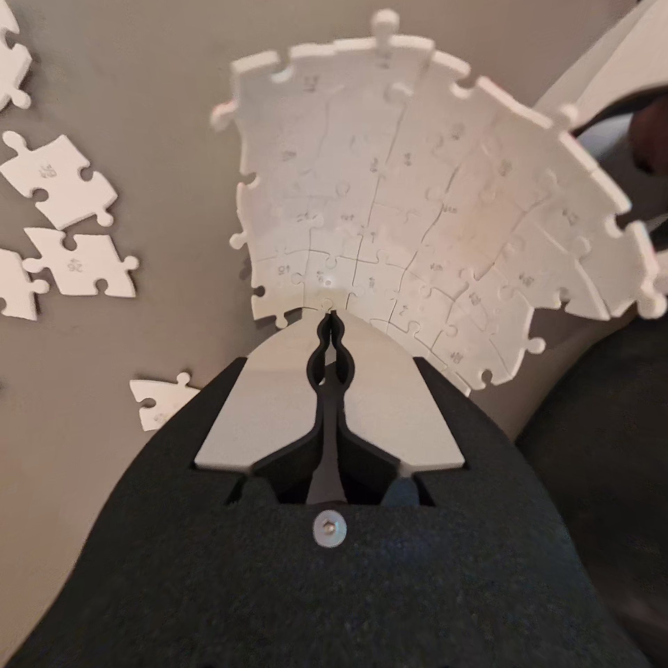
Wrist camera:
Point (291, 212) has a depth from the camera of 0.108 metres.
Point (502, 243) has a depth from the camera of 0.092 metres.
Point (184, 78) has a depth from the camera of 0.118 metres.
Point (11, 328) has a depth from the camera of 0.116 metres.
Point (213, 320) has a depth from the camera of 0.135 metres.
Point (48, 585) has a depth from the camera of 0.135 metres.
